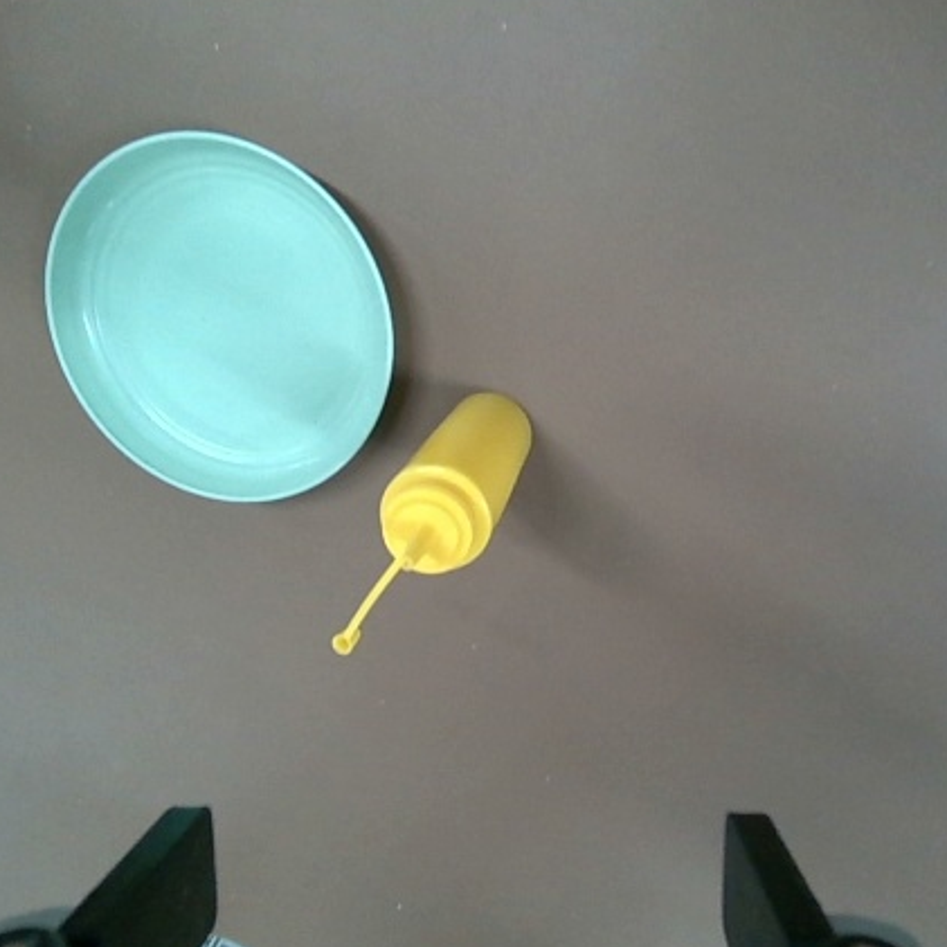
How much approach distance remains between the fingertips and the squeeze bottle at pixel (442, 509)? roughly 19.8 cm
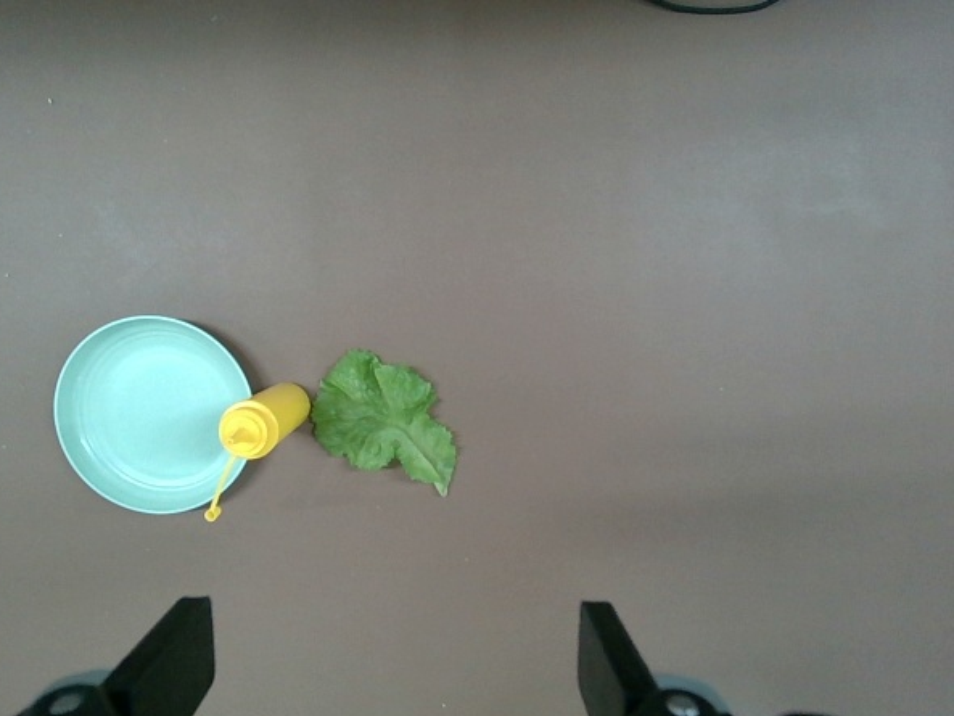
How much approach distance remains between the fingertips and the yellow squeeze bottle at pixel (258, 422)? roughly 32.2 cm
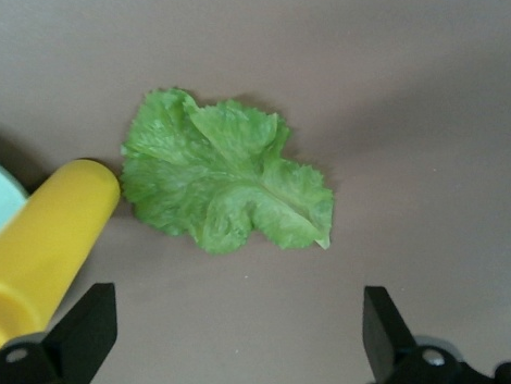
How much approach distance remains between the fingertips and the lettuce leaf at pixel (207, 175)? roughly 13.8 cm
